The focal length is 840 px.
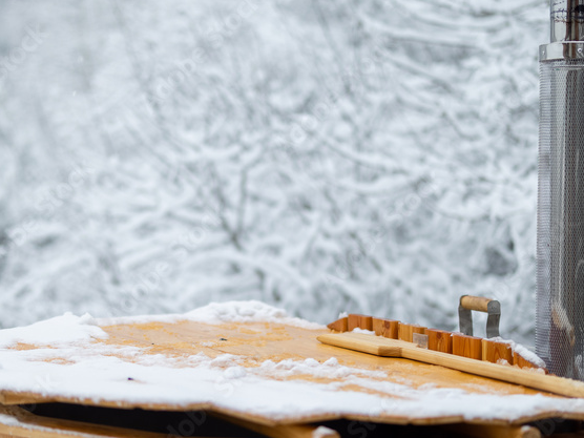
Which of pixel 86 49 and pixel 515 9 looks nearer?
pixel 515 9

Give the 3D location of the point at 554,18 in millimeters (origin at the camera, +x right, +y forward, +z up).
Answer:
(807, 2655, 616)

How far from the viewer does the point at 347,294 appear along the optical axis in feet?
19.7

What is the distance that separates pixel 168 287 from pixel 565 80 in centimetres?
449

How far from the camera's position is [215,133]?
6.79m

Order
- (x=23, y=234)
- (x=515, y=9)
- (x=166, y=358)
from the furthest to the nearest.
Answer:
(x=23, y=234) > (x=515, y=9) > (x=166, y=358)

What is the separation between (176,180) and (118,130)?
107 centimetres

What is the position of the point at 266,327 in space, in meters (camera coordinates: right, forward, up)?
(-0.10, 3.31, -0.43)

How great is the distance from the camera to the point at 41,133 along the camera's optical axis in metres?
10.7

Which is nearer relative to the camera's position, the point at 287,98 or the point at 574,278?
the point at 574,278

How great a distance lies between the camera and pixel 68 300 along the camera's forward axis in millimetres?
7713

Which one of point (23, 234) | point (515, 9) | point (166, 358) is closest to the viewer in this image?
point (166, 358)

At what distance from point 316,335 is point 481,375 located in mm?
945

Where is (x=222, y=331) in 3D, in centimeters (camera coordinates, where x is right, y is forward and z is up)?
(-26, 313, -42)

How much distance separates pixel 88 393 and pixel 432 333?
1.18m

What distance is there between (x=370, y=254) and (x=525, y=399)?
421 centimetres

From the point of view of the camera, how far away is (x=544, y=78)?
2.67 metres

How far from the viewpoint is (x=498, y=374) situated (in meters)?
2.15

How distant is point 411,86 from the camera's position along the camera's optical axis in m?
5.84

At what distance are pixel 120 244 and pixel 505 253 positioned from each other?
3177mm

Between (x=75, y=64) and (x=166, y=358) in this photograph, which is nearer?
(x=166, y=358)

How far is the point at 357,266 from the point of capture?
20.2ft

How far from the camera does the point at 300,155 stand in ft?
21.7
